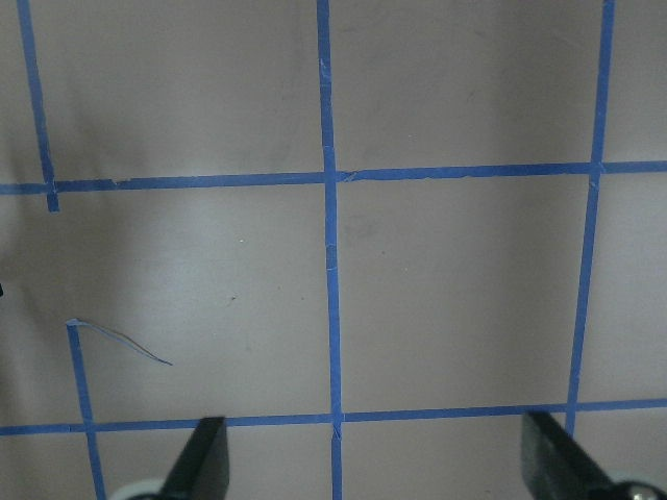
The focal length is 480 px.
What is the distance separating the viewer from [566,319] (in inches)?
18.48

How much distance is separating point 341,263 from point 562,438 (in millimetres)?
330

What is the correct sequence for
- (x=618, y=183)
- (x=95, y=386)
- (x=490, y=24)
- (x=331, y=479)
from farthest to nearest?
1. (x=331, y=479)
2. (x=95, y=386)
3. (x=618, y=183)
4. (x=490, y=24)

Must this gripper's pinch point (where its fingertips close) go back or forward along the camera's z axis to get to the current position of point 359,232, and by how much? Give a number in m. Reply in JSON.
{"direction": "forward", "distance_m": 0.283}

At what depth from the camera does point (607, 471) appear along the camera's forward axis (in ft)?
1.68

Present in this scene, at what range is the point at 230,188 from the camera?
43.0 cm

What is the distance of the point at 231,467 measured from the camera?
0.50 meters

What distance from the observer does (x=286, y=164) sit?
427 millimetres

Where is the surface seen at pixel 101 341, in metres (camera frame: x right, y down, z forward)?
(-0.223, 0.087, 0.461)

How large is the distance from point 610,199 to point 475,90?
0.16 metres

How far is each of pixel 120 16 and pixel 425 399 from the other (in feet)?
1.45

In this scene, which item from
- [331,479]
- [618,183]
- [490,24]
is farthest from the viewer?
[331,479]

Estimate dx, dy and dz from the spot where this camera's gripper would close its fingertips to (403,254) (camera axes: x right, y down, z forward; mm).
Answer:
(51, -53, 289)

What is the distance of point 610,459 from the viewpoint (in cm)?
50.9

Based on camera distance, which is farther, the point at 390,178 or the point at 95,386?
the point at 95,386

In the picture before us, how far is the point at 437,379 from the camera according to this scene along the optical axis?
18.92 inches

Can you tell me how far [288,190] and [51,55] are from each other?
22.4cm

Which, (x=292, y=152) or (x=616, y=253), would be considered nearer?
(x=292, y=152)

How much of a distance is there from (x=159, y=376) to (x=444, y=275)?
11.45 inches

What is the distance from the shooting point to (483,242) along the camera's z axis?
449 millimetres

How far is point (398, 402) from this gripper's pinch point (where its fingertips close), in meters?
0.34

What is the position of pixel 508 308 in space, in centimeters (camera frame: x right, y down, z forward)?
(16.5, 5.6, 46.5)

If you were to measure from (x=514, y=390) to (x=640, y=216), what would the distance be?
20.4 cm

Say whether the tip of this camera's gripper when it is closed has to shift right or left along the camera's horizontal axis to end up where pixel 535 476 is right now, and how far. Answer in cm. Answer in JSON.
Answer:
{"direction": "right", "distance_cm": 4.4}

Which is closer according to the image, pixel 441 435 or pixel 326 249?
pixel 326 249

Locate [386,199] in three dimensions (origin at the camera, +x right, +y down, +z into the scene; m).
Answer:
(0.045, -0.046, 0.437)

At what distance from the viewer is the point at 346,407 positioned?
48.5cm
